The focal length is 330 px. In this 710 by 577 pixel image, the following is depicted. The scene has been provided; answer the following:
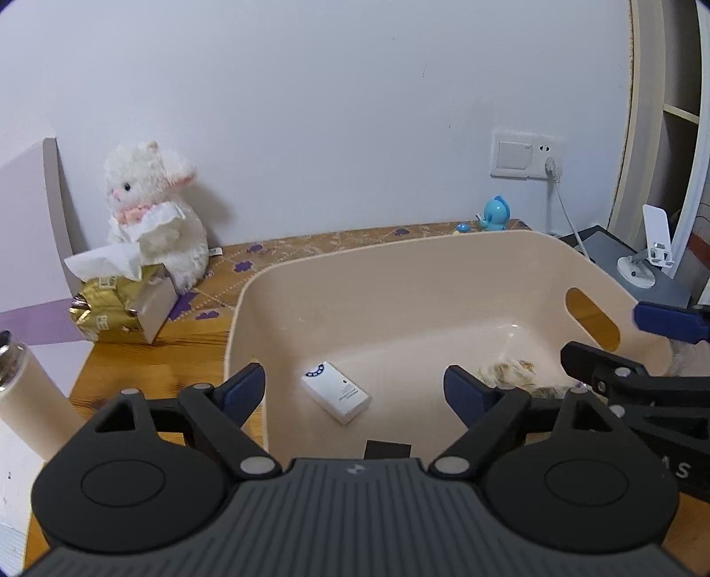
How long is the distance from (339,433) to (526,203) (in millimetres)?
581

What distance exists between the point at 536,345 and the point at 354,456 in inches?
8.90

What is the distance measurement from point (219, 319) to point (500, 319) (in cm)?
34.0

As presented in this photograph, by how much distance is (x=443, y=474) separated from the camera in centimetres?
5.7

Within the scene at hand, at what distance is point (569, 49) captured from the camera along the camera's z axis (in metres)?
0.41

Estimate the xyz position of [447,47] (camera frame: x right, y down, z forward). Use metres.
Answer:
(0.149, -0.391, 0.414)

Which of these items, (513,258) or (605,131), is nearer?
(513,258)

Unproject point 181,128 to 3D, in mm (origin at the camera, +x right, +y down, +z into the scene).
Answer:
(-277, -257, 428)

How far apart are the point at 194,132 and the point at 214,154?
0.05m

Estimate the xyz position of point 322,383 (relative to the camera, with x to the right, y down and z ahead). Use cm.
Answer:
(-3.0, 8.5, 29.4)

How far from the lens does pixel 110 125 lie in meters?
0.39

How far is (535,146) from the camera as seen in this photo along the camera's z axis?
1.733 ft

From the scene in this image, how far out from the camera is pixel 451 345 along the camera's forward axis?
336mm

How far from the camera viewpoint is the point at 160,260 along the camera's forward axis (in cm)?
40.2

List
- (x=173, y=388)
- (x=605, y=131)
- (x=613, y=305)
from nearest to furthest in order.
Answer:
(x=613, y=305) → (x=173, y=388) → (x=605, y=131)

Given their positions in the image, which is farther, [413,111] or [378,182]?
[378,182]

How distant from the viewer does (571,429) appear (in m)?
0.07

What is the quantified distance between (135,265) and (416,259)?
336 millimetres

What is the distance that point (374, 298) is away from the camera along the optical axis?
0.31 metres

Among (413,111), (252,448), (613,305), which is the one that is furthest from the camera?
(413,111)

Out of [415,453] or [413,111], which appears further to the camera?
[413,111]

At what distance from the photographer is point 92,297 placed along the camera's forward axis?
1.134 feet

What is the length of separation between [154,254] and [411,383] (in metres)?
0.37
